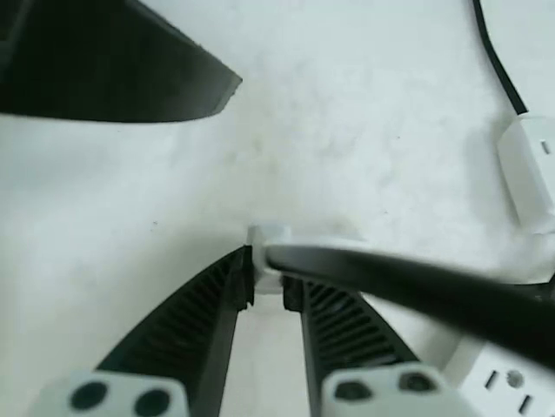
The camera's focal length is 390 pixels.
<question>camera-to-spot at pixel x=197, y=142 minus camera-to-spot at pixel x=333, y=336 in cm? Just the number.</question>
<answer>8.5</answer>
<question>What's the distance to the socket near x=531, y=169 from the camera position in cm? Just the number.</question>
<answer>15.5</answer>
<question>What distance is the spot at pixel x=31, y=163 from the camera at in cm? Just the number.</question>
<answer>17.2</answer>
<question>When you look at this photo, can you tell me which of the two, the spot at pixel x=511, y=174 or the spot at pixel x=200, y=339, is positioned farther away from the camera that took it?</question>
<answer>spot at pixel x=511, y=174</answer>
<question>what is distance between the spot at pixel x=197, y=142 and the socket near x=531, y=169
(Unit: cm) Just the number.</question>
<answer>13.9</answer>
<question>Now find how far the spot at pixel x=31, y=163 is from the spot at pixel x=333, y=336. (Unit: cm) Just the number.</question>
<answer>15.1</answer>
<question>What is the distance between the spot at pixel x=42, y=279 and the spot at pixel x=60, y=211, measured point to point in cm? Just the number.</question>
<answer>2.8</answer>
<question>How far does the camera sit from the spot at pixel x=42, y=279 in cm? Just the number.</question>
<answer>15.6</answer>
